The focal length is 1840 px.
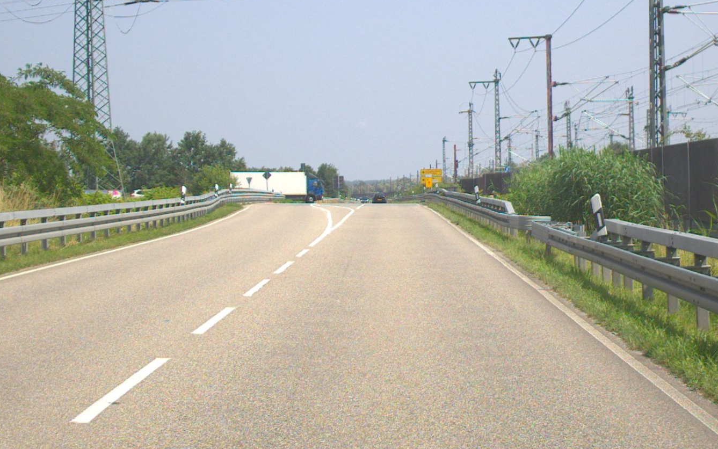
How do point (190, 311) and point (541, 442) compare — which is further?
point (190, 311)

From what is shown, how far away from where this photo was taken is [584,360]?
15472 mm

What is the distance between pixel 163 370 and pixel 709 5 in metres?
54.2

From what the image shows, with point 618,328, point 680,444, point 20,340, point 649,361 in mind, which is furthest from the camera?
point 618,328

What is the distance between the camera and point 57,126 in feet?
153

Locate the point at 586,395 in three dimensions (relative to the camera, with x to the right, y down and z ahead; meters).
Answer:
(1.61, 1.20, 12.99)

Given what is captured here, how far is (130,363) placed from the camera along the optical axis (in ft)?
49.5

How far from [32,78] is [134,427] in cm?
3678

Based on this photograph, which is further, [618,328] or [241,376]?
[618,328]

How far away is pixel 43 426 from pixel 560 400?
356cm

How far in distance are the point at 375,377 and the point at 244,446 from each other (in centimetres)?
372

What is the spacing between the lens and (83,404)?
1234 cm

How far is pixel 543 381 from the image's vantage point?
1389 centimetres

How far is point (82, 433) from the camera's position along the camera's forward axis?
11.0 m

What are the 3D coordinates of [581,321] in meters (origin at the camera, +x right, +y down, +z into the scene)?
(2.38, 1.03, 19.62)

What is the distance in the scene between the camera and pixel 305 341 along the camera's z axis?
17.0 m

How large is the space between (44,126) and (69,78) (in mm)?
1725

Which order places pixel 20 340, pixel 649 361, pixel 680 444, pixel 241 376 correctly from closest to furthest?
pixel 680 444, pixel 241 376, pixel 649 361, pixel 20 340

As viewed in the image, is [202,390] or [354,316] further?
[354,316]

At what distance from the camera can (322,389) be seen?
43.6ft

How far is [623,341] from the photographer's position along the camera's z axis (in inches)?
675

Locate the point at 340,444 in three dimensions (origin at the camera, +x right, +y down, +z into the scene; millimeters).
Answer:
(-103, 1246, 10498)

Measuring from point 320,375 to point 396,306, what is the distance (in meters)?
7.61
